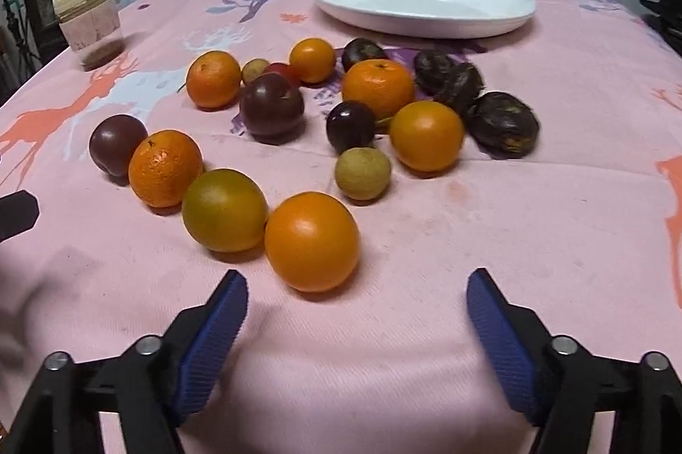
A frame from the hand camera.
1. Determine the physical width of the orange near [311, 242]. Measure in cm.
3.7
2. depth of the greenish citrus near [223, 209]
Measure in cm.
13.7
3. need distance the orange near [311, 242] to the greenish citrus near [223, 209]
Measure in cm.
4.1
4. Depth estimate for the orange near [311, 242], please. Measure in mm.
124
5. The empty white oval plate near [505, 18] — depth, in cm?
26.8
